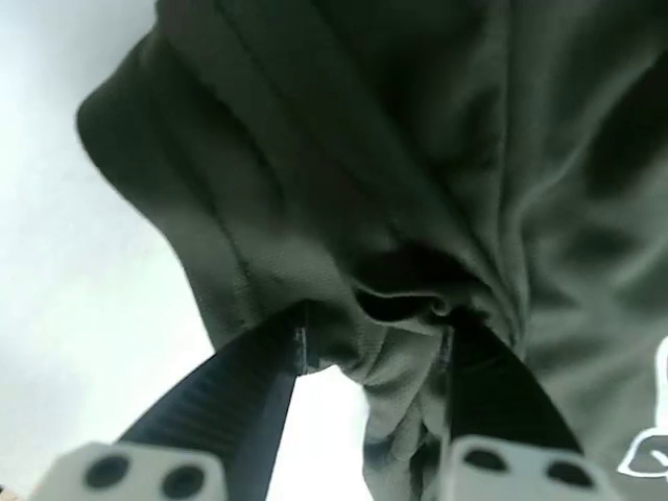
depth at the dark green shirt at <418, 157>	12 cm
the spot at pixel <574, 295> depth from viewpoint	13 cm
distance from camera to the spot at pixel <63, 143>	13 cm
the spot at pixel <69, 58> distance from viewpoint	12 cm
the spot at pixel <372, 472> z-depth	17 cm
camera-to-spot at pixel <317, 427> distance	18 cm
